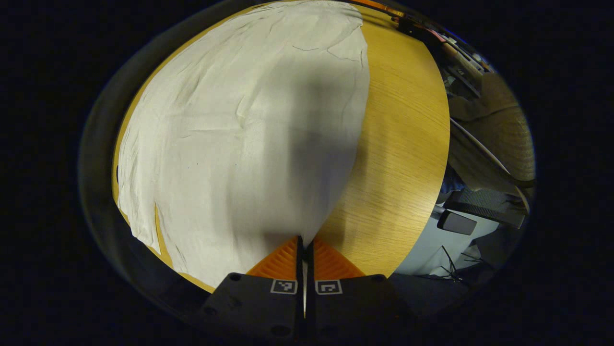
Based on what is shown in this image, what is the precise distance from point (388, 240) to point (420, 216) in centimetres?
4.7

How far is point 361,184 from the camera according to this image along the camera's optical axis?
0.425ft

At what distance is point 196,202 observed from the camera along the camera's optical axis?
136mm

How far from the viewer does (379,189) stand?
0.422 ft

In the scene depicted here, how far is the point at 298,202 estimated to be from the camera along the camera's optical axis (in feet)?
0.436

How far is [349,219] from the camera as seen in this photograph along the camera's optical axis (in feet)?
0.435

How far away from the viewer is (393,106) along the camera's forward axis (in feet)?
0.398

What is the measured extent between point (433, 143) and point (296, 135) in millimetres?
147

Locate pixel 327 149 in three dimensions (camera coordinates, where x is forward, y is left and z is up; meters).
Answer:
(0.129, -0.019, 0.025)

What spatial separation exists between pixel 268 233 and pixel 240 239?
0.034 meters

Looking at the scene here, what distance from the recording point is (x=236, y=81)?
0.127 m

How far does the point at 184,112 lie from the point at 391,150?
23.8cm

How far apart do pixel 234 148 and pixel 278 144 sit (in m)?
0.044

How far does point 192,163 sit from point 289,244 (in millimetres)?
138

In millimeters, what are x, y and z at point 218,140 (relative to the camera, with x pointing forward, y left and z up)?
(131, 86, 40)

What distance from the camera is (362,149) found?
0.127 meters

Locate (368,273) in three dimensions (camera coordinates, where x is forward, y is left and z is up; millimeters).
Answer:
(136, -74, -133)

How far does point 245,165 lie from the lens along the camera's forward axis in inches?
5.21
